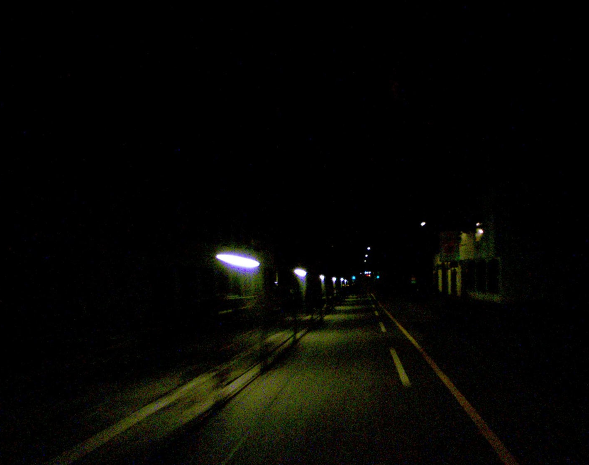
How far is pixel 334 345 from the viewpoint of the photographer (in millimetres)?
10018

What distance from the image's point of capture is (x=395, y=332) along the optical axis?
11517mm

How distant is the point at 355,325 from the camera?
14402mm

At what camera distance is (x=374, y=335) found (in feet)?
36.7

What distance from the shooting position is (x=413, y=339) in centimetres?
1000

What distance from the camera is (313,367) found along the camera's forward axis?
7.51 m

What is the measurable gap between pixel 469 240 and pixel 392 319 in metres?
13.8

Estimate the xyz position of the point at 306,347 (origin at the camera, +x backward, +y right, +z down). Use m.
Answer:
(-9.95, 0.31, 3.03)

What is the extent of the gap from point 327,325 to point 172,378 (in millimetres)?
8400

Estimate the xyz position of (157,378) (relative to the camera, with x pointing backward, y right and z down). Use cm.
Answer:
(-743, -252, 272)

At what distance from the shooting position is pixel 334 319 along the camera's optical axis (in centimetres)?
1752

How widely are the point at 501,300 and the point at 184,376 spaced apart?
64.0ft

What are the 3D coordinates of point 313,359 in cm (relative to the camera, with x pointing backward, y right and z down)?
(-842, 41, 286)

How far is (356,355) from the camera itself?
831 centimetres

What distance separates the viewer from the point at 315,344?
1046cm

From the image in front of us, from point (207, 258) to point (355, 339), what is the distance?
72.3ft
